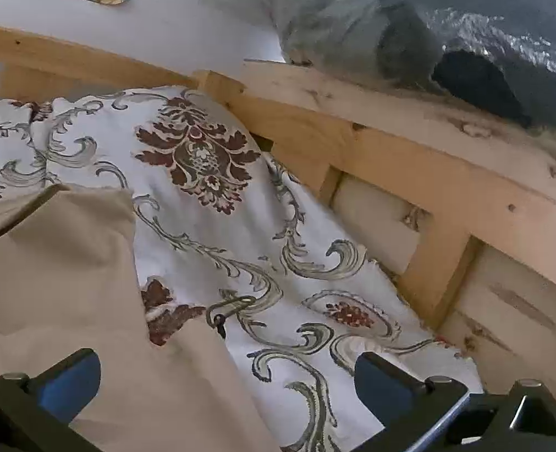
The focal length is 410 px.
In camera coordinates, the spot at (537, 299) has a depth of 11.2 in.
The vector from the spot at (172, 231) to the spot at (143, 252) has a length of 2.5 in.
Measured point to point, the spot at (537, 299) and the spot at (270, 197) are 12.1 in apart.
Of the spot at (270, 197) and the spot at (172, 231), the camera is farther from the spot at (270, 197).
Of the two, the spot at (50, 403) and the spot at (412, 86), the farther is the spot at (412, 86).
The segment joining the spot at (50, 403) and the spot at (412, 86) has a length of 16.0 in.
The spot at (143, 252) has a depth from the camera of 12.2 in.
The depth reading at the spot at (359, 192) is 17.5 in.
